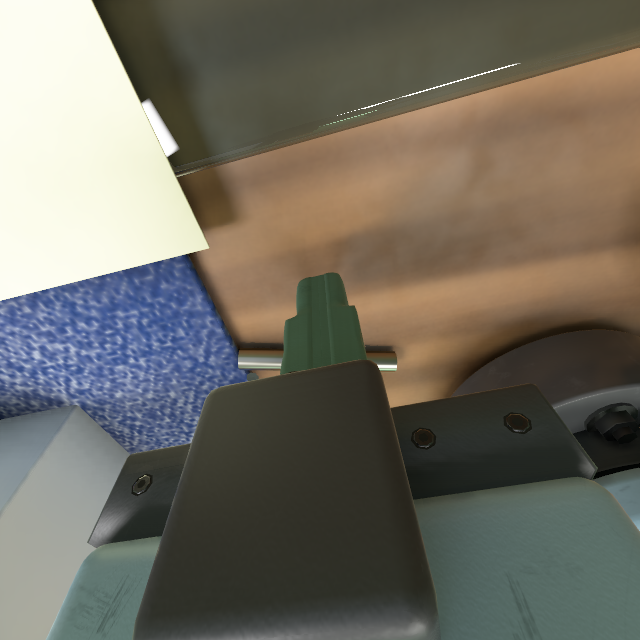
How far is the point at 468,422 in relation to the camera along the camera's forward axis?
66mm

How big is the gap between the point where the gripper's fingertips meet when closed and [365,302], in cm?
4.7

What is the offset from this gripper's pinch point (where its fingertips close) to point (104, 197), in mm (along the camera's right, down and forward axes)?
(-90, -40, -23)

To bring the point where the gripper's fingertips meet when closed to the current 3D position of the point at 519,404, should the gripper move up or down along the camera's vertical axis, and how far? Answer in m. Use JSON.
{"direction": "down", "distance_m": 0.026}

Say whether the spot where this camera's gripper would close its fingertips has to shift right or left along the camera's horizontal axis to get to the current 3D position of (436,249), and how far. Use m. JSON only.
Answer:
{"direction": "right", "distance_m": 0.060}

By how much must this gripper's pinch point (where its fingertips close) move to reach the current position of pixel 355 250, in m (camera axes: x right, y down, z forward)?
(0.017, -0.028, 0.019)

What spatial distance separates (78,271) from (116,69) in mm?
87

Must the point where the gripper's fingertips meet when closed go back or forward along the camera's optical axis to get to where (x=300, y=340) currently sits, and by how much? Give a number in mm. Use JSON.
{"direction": "back", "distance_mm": 44}

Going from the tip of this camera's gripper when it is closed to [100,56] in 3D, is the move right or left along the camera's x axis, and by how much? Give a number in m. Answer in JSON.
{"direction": "left", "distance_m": 0.074}

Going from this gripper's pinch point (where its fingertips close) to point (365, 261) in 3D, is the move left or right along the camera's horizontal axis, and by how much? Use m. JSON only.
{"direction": "right", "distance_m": 0.023}

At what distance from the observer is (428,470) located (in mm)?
60

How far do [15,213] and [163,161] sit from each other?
6.9cm

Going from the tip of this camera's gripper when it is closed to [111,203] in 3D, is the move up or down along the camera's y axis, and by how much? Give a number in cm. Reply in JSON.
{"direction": "up", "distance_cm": 3.8}

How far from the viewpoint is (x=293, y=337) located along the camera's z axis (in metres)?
0.117

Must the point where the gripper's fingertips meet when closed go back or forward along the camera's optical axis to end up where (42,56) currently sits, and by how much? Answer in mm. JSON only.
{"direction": "back", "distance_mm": 50}

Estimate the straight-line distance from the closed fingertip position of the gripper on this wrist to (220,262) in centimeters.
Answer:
6.4

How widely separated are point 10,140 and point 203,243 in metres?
0.074

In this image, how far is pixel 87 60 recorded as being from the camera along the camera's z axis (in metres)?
0.109

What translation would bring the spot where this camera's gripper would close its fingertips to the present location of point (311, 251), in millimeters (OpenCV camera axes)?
(-7, -27, 19)

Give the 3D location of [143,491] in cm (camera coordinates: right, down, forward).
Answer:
(-3.8, 3.7, 7.1)
